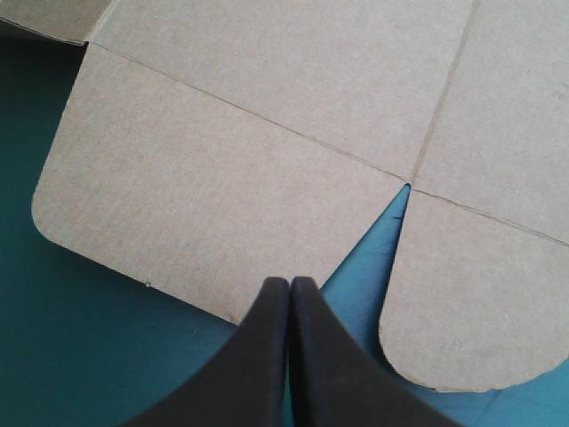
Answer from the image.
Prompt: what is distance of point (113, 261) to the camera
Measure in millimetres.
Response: 195 millimetres.

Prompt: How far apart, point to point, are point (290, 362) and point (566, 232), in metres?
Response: 0.172 metres.

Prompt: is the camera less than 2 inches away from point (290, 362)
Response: No.

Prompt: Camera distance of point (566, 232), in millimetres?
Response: 212 millimetres.

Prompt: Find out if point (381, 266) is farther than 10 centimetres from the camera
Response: Yes.

